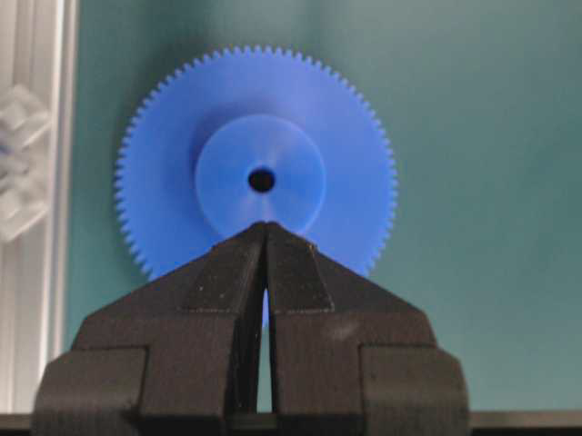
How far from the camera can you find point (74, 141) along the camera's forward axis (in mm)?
252

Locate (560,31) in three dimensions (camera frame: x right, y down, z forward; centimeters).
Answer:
(14.4, -9.4, 29.6)

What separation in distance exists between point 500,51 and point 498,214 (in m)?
0.083

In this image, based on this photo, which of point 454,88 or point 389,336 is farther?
point 454,88

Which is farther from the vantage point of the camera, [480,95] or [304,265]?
[480,95]

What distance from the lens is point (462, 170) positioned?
0.271 m

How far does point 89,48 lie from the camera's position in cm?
25.5

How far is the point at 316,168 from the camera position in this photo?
0.235 m

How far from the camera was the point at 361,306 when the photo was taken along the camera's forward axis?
0.326 ft

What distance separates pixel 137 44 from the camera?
0.259 m

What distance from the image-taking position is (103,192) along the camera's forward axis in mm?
250

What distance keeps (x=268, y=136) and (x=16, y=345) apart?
0.132 meters

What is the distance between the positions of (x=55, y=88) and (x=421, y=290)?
0.176m

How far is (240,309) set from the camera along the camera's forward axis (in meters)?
0.099

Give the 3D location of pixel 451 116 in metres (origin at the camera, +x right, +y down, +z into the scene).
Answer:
(0.081, -0.046, 0.273)

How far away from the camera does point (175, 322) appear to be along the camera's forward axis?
0.305 feet

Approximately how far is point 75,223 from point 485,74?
8.06 inches

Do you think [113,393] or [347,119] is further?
[347,119]

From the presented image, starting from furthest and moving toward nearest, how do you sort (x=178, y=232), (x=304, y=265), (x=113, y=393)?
(x=178, y=232), (x=304, y=265), (x=113, y=393)

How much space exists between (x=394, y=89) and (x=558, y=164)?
0.090 meters

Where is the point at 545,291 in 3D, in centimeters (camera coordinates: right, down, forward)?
(12.3, 3.6, 26.7)

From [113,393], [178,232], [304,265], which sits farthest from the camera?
[178,232]

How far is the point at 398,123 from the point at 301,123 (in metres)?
0.053
